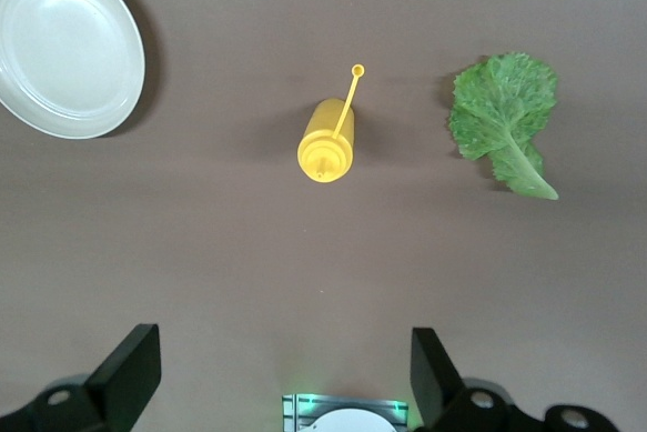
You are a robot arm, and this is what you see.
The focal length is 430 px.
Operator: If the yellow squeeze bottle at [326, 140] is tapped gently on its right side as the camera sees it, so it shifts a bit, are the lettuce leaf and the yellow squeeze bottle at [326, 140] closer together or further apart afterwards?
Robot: further apart
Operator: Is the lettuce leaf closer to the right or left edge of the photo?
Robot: right
